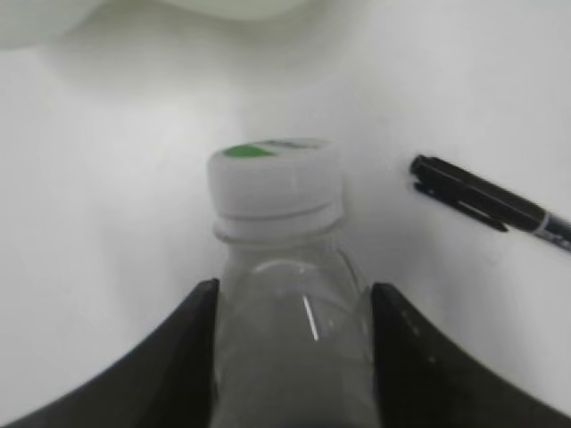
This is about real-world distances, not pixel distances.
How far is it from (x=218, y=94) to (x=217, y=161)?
24mm

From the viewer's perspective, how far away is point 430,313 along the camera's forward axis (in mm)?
170

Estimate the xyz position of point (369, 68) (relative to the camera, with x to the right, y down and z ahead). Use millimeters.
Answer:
(30, -47, 159)

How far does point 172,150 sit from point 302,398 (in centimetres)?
10.1

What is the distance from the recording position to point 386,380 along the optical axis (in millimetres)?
100

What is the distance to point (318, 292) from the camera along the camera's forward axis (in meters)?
0.16

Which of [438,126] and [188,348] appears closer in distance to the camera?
[188,348]

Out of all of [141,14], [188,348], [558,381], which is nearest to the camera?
[188,348]

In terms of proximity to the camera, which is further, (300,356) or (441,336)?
(300,356)

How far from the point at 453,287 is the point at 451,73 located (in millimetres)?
80

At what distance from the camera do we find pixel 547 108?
16.3 cm

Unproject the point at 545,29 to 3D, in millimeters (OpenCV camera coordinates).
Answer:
(93, -60, 159)

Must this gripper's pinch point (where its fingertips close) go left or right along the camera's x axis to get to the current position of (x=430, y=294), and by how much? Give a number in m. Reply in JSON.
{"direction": "right", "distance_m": 0.053}

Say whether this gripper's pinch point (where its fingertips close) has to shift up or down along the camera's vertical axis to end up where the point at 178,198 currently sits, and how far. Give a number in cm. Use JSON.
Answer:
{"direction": "up", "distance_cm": 3.1}

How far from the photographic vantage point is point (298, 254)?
157 mm

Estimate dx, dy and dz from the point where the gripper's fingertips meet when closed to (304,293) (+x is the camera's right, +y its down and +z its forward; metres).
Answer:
(0.004, 0.002, 0.036)

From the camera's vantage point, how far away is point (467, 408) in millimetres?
66

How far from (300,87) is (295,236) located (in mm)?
54

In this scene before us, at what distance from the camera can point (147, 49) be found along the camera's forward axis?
0.511 ft

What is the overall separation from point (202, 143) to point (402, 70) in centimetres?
7.7

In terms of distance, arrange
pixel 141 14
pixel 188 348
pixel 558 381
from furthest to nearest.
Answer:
pixel 558 381
pixel 141 14
pixel 188 348

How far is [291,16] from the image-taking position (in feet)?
0.51

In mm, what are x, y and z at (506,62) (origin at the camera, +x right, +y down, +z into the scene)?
(80, -49, 160)

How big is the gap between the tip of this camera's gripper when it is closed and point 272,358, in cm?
4.3

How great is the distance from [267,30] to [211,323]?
10.5 cm

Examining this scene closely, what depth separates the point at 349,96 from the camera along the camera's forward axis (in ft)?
0.53

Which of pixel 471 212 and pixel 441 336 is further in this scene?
pixel 471 212
